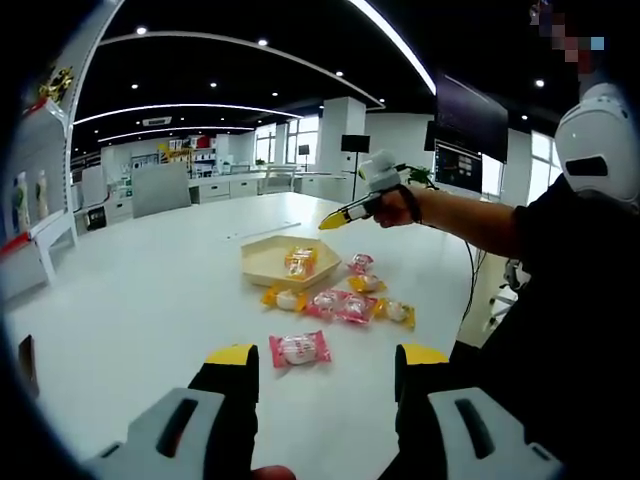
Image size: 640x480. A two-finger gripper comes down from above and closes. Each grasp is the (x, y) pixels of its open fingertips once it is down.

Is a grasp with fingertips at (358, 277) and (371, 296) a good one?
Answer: Yes

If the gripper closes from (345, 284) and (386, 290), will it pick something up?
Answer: No

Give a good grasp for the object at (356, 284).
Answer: [[352, 276], [360, 298]]

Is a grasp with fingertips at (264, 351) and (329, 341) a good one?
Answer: Yes

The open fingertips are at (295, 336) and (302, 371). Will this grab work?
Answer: Yes

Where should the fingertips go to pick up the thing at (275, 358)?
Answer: [[293, 334], [303, 376]]

